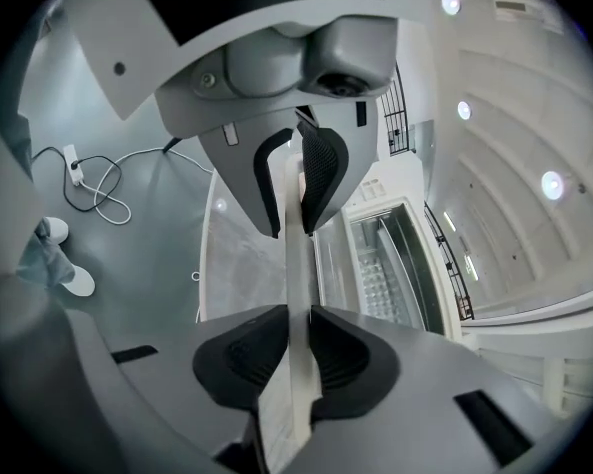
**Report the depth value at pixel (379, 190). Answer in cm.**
406.8 cm

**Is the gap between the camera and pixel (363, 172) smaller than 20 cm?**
yes

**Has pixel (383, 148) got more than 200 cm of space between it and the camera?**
yes

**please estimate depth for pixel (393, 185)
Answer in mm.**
3906 mm

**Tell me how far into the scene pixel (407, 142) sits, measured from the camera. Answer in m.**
4.163 m

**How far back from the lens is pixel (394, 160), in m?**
4.278 m

